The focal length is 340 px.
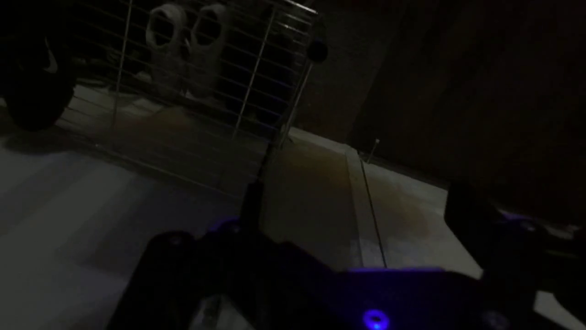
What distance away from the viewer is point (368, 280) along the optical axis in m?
0.091

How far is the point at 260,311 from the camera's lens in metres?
0.100

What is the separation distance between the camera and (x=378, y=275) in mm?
96
